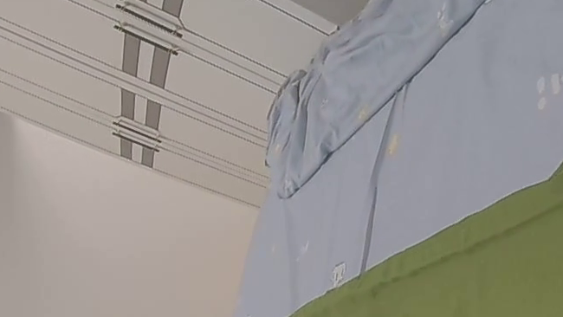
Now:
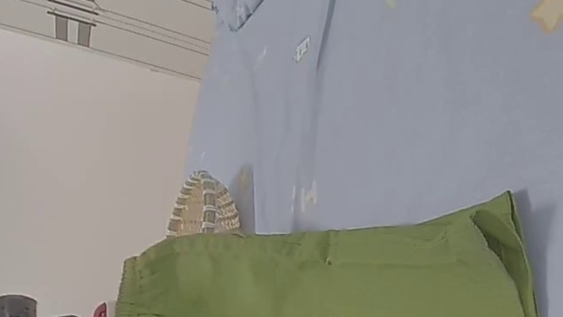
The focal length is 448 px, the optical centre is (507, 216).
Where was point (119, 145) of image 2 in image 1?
[176, 262]
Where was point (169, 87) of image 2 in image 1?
[229, 211]
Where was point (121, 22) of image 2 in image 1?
[184, 151]
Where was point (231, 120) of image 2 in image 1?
[275, 305]
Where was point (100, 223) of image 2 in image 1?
out of view
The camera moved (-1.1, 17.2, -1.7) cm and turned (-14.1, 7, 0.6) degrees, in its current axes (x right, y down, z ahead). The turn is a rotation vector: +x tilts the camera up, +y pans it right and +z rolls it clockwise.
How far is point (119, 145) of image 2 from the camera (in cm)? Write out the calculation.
Same point in image 1: (176, 262)
Lens distortion: too large to triangulate
Depth: about 203.8 cm
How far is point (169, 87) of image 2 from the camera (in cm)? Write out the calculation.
Same point in image 1: (229, 211)
Lens distortion: too large to triangulate
Depth: about 215.9 cm
